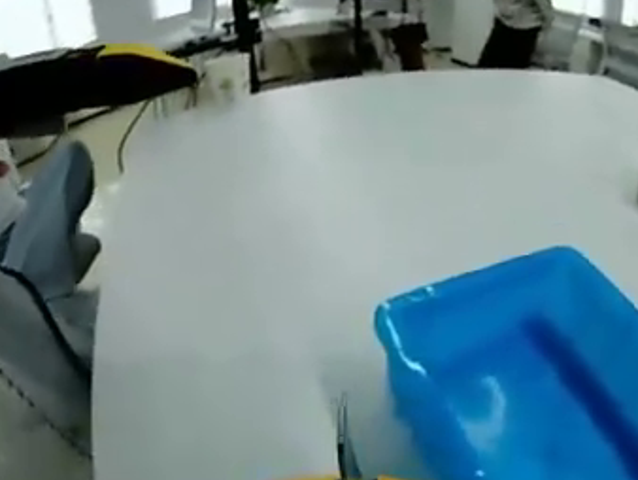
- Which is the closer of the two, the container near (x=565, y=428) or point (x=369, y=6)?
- The container near (x=565, y=428)
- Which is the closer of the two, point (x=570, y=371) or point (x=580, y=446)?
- Point (x=580, y=446)
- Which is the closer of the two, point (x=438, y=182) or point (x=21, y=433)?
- Point (x=21, y=433)
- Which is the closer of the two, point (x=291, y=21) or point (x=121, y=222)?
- Point (x=121, y=222)
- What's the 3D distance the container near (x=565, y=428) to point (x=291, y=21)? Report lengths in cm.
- 223.5 cm
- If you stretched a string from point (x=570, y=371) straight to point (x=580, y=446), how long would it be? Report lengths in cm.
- 4.5 cm
